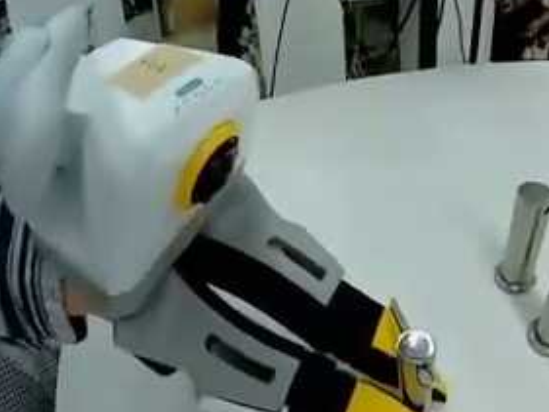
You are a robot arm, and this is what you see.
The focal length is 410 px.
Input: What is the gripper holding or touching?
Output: The gripper is holding a shiny metal pin between its yellow-tipped fingers.
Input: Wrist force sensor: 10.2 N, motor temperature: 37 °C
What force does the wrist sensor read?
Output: The wrist force sensor reads 10.2 N.
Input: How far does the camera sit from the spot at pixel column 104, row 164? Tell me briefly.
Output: Roughly 93 millimetres from the viewpoint.
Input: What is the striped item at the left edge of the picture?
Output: It is a striped sleeve on a person's arm.
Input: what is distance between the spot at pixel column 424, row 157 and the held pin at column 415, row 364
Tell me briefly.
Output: Straight line: 239 millimetres.
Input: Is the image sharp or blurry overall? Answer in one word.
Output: Blurry
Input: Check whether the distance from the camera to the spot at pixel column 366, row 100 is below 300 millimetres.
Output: No.
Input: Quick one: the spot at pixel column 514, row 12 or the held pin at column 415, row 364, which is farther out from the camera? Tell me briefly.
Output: The more distant is the spot at pixel column 514, row 12.
